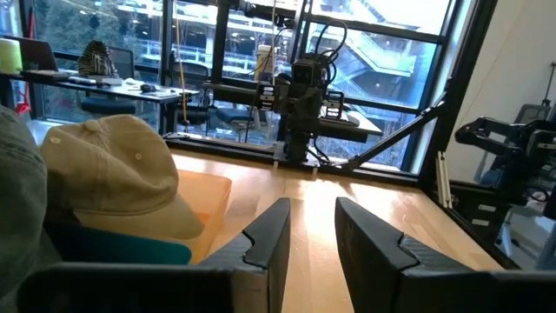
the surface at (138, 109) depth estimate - 324.5 cm
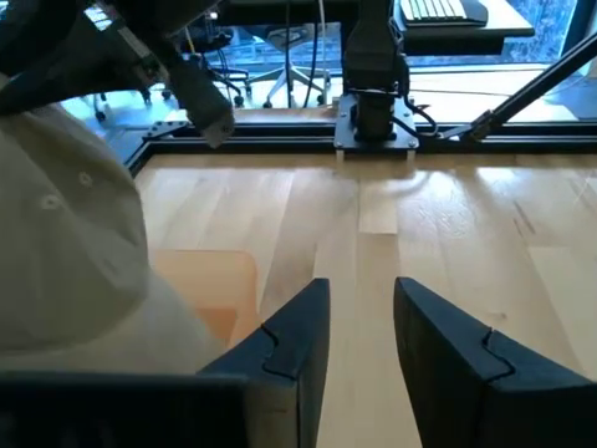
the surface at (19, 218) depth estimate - 21.3 cm
